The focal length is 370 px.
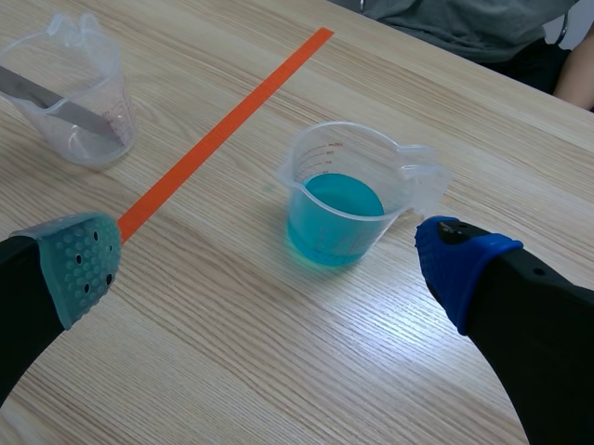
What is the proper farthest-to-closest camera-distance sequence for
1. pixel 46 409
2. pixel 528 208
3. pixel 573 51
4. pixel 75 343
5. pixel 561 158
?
pixel 573 51 → pixel 561 158 → pixel 528 208 → pixel 75 343 → pixel 46 409

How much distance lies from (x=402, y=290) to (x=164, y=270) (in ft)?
0.649

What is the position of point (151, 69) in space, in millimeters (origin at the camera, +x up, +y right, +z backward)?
(174, -165, -411)

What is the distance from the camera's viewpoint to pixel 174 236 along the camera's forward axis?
0.311 metres

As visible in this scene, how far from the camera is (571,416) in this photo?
0.209ft

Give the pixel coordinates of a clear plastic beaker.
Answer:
[78,90]

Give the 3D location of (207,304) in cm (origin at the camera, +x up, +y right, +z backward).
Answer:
(-6.4, -7.0, -28.5)

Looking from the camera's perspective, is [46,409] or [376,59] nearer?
[46,409]

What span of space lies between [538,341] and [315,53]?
0.449 meters

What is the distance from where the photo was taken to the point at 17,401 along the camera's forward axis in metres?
0.242

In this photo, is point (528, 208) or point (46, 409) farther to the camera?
point (528, 208)

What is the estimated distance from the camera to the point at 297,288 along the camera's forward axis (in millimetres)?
298

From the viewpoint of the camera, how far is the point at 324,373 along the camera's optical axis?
0.268 meters

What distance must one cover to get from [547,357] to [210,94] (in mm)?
398

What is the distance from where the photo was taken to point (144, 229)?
31.1 cm

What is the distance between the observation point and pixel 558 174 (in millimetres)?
388

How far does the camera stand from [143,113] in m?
0.377

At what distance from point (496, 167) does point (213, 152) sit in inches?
11.74
